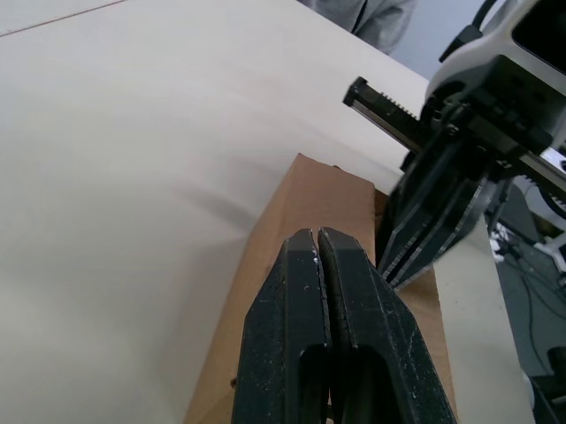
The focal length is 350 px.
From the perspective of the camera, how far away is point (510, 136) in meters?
0.127

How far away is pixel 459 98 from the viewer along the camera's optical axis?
0.133 m

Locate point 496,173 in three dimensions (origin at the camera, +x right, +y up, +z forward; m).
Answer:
(0.083, 0.015, 0.135)

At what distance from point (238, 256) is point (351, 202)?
0.075 metres

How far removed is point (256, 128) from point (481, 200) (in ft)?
0.591

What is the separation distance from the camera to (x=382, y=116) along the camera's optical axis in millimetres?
162

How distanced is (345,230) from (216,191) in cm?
10.9

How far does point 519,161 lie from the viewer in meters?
0.133

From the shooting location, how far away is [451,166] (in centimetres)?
12.8

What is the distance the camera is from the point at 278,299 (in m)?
0.067

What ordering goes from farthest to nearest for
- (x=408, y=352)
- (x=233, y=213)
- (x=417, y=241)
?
(x=233, y=213), (x=417, y=241), (x=408, y=352)

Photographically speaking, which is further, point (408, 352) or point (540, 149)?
point (540, 149)

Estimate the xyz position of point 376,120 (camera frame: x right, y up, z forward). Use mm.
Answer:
(44, 43, 166)

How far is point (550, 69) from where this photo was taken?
5.04 inches

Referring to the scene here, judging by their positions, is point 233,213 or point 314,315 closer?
point 314,315

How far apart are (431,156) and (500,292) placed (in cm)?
20.1

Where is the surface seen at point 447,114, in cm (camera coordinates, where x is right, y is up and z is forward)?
(6.5, 3.8, 13.7)

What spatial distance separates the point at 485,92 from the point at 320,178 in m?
0.068

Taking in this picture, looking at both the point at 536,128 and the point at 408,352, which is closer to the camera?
the point at 408,352

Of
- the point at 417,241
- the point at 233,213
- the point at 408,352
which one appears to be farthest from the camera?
the point at 233,213

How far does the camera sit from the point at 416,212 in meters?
0.118

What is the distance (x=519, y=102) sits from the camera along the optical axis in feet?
0.408

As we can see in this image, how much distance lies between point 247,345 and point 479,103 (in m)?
0.120
